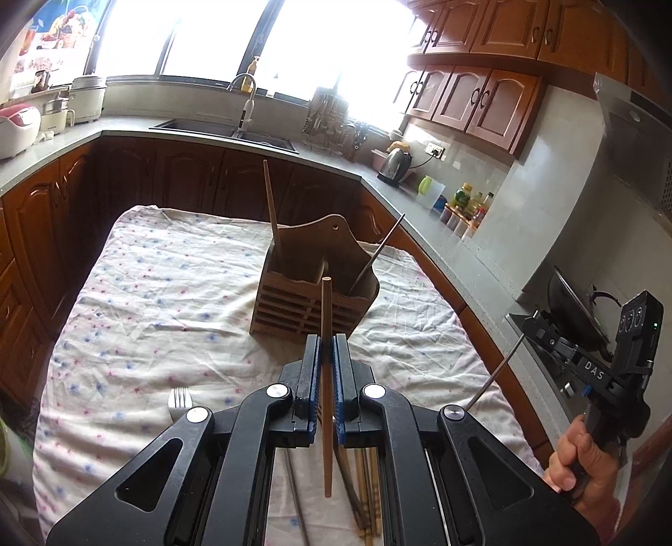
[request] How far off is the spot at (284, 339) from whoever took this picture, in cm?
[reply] about 37.9 cm
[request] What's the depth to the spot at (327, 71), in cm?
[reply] about 146.8 cm
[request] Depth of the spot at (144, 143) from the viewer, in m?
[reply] about 0.905 m
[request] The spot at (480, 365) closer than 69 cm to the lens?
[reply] yes
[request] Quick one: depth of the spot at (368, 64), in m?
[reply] about 1.474 m
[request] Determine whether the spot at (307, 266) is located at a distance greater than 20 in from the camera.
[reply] no
